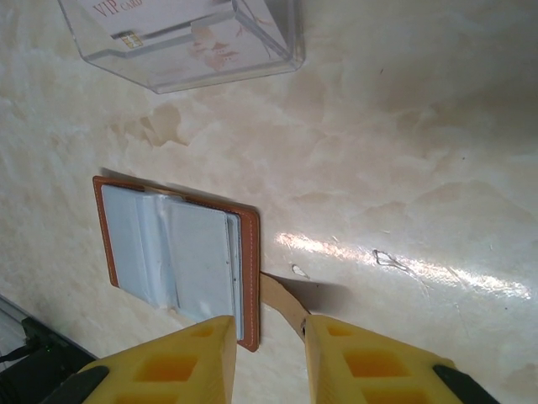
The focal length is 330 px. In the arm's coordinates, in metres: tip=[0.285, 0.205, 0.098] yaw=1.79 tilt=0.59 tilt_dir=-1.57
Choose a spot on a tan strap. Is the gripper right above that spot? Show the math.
Tan strap: pixel (275, 295)
Where the gripper would land: (368, 227)
Offset right in the image ≈ -0.053 m
Offset up in the image ≈ -0.057 m
Image right, in the arm's axes = (cos(yaw), sin(yaw)) = (cos(1.79), sin(1.79)) = (-0.217, 0.976)
Image up, in the arm's axes = (-sin(yaw), cos(yaw)) = (-0.976, -0.217)
Move = offset right · image right + offset up · image up = -0.053 · (-0.217, 0.976) + (-0.057) · (-0.976, -0.217) = (0.067, -0.039) m
Goal = tip + move = (0.285, 0.205) + (0.067, -0.039) = (0.352, 0.166) m
Length of the move = √(0.067² + (-0.039)²) = 0.078 m
Lined up (within 0.02 m)? 0.078 ≥ 0.02, so no
